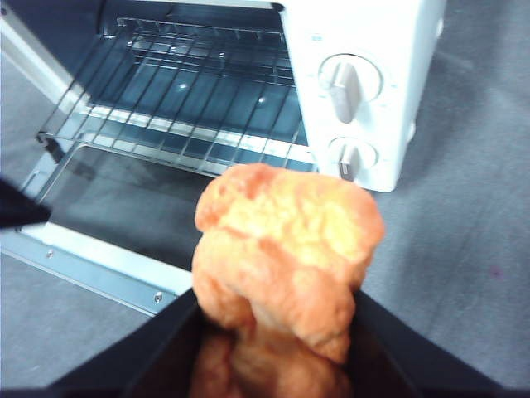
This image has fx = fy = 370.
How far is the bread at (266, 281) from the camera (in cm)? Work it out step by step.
True span ~ 4.2 cm
Endpoints: (193, 279), (360, 284)
Span in pixels = sqrt((360 - 193)**2 + (284 - 279)**2) = 167 px
Depth = focal length * true span / span in pixels = 370 * 4.2 / 167 = 9.3 cm
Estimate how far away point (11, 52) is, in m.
0.353
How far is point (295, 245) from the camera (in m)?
0.089
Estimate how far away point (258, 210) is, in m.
0.092
